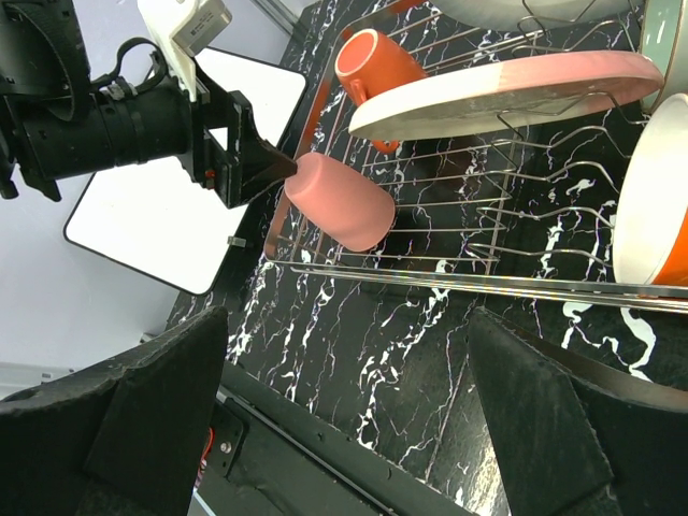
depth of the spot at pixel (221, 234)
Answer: 66.7 cm.
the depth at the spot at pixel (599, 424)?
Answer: 7.0 cm.
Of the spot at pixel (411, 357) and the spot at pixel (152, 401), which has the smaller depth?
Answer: The spot at pixel (152, 401).
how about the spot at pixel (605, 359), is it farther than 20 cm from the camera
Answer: Yes.
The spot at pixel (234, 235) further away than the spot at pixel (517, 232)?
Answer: Yes.
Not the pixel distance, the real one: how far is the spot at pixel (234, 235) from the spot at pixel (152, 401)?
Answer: 59.0 cm.
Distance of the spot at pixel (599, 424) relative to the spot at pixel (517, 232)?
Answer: 34.1 cm.
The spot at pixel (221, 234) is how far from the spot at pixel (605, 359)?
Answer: 54.3 cm.
